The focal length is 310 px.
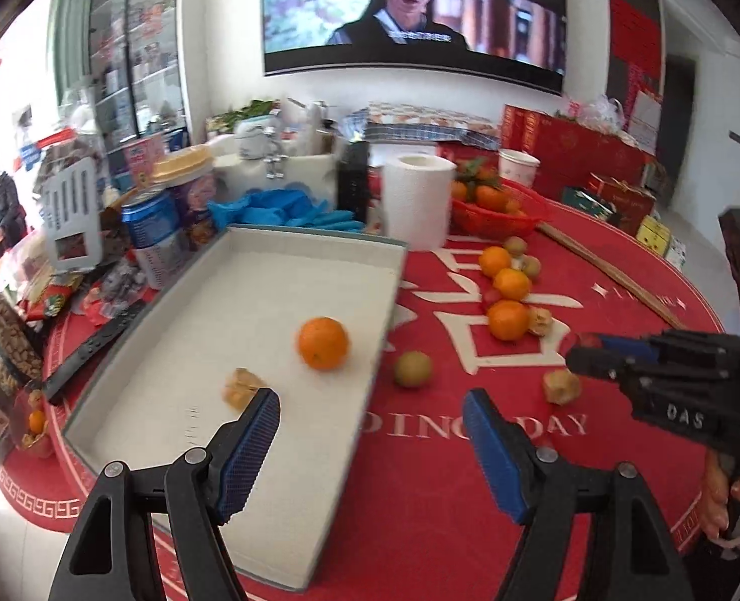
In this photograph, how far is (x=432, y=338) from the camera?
0.247m

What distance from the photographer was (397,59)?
1383 mm

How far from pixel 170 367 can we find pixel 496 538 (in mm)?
266

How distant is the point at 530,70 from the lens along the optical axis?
1305 millimetres

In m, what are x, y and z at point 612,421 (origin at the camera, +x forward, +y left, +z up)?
(0.174, -0.192, -0.093)

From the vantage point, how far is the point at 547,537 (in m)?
0.042

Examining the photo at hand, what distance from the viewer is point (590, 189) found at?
3.965ft

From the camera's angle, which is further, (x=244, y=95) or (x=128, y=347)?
(x=244, y=95)

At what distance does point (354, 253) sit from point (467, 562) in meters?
0.287

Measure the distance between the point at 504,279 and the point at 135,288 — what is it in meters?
0.404

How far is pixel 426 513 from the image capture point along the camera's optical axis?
14.3cm

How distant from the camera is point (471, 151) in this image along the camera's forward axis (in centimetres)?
138.0

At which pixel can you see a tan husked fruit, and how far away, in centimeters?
(242, 387), 17.6 centimeters

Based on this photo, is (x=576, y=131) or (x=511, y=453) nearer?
(x=511, y=453)

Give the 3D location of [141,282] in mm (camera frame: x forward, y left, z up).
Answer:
(300, 277, 25)

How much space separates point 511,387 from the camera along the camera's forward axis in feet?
0.683

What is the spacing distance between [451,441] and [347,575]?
0.106m

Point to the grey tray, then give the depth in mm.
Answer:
(257, 282), 296 mm

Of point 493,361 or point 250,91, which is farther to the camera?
point 250,91
